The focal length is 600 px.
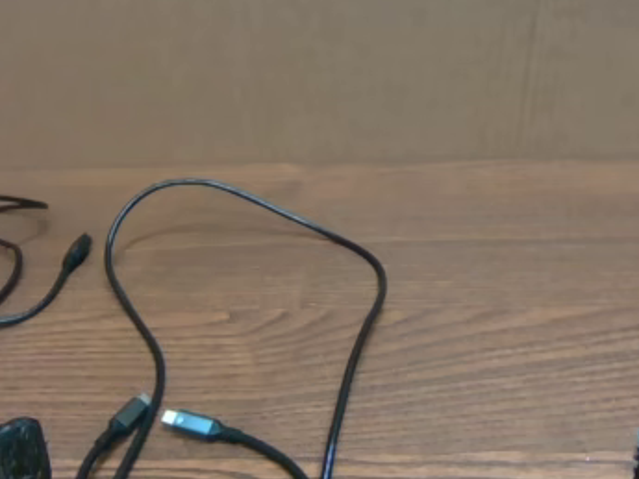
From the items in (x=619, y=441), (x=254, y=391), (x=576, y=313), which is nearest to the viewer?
(x=619, y=441)

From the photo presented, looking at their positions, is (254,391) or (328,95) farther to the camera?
(328,95)

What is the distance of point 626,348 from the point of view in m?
0.35

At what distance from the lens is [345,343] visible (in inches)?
14.64

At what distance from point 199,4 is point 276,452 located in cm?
42.3

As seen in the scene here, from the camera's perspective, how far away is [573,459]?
286 mm

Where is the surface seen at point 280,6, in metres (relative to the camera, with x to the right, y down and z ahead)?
(-0.035, -0.214, 0.555)

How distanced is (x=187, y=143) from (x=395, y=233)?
258 millimetres

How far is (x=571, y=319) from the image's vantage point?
1.244 feet

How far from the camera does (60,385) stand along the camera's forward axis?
354 mm

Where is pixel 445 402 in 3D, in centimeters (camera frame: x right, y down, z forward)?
(6.9, 8.9, 32.5)

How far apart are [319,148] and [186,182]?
0.14 metres

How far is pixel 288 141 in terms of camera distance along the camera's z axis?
618 millimetres

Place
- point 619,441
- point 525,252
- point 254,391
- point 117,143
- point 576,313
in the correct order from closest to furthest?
point 619,441 < point 254,391 < point 576,313 < point 525,252 < point 117,143

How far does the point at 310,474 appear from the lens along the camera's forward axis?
28.9 cm

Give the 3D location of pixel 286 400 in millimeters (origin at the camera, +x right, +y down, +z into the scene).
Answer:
(-18, 89, 332)

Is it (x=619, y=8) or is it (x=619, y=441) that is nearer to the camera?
(x=619, y=441)

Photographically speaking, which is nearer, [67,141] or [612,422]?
[612,422]

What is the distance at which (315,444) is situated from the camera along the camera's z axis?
30.5 cm

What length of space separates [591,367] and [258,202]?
306 mm

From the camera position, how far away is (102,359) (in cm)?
37.2

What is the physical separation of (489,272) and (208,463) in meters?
0.24

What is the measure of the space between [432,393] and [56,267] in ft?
1.00
